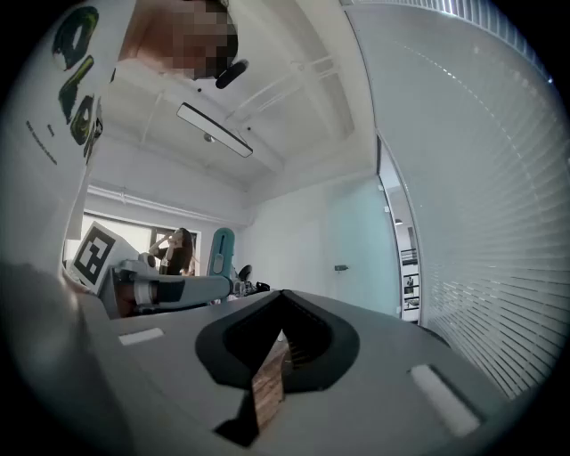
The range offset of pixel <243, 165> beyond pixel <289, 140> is 0.44 m.
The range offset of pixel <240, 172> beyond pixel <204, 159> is 0.59 m.
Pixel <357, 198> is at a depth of 1.91 m.
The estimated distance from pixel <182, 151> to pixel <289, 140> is 2.25 m.
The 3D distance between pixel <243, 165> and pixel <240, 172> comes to 0.26 m.
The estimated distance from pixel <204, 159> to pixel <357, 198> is 3.14 m.
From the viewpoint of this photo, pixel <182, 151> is 2.17 m away.
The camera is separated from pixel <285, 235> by 2.58 m.
